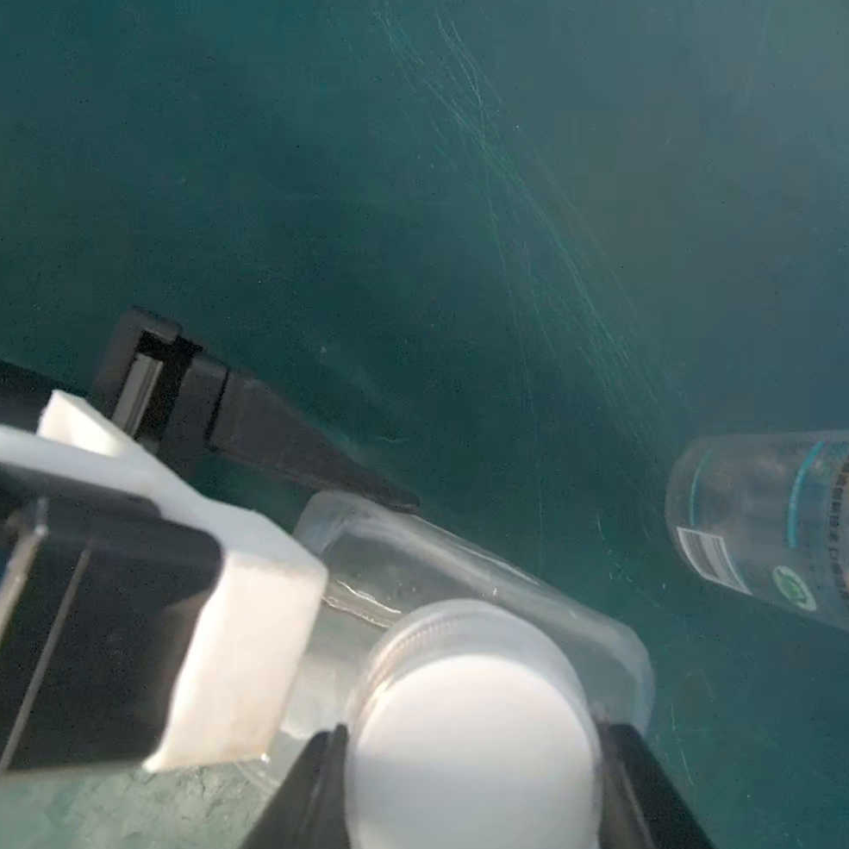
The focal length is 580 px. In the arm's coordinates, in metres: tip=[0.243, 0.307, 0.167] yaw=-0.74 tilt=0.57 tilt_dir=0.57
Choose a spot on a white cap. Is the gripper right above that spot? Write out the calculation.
White cap: at (468, 813)
Where the gripper would land: (455, 767)
Gap right in the image ≈ 0.001 m
Gap up in the image ≈ -0.002 m
Image right, in the arm's axes = (cos(yaw), sin(yaw)) = (cos(-0.74), sin(-0.74)) = (0.738, -0.674)
Image up, in the arm's axes = (-sin(yaw), cos(yaw)) = (0.674, 0.738)
Move = gap right × image right + gap up × image up = 0.001 × (0.738, -0.674) + (-0.002) × (0.674, 0.738) = (-0.001, -0.002) m
New position = tip + move = (0.243, 0.307) + (-0.001, -0.002) = (0.242, 0.305) m
Length of the move = √((-0.001)² + (-0.002)²) = 0.002 m
Lined up (within 0.02 m)? 0.002 < 0.02, so yes
